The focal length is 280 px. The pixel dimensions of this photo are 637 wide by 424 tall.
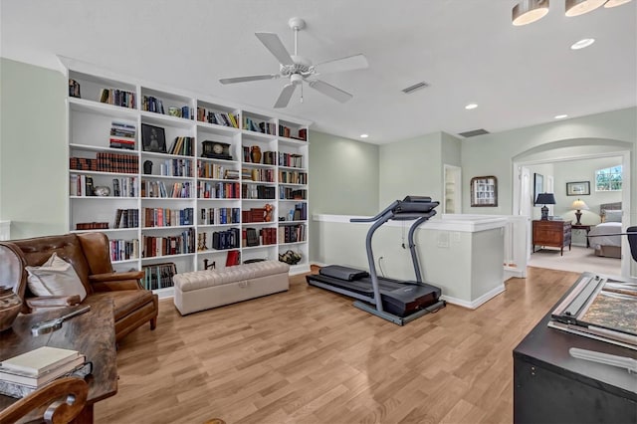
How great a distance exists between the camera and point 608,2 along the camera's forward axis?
66.6 inches

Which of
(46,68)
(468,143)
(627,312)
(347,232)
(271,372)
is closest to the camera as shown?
(627,312)

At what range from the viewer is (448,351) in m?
2.29

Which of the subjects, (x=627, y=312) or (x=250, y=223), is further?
(x=250, y=223)

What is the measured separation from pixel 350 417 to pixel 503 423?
84 cm

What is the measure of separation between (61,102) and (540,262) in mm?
8519

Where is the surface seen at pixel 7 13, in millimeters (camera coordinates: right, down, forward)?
(-2572, -1642, 2275)

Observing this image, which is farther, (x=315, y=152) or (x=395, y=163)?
(x=395, y=163)

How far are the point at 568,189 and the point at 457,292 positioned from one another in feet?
24.8

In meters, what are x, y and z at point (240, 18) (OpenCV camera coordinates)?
(-0.66, -1.63, 2.32)

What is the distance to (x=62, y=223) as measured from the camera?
3250 mm

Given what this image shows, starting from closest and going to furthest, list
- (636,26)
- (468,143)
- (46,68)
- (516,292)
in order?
(636,26)
(46,68)
(516,292)
(468,143)

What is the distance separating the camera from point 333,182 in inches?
235

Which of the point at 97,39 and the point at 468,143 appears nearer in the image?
the point at 97,39

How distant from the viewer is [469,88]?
12.1ft

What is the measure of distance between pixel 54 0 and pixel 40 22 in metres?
0.44

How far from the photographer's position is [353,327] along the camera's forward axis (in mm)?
2760

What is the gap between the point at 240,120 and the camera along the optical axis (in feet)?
13.9

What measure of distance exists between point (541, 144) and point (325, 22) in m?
5.16

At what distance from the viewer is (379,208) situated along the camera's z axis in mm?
7004

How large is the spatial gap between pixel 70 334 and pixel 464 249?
3473 millimetres

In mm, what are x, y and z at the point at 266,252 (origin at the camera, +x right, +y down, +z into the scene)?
(-918, 708, 4836)

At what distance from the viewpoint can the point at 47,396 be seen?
0.75 meters
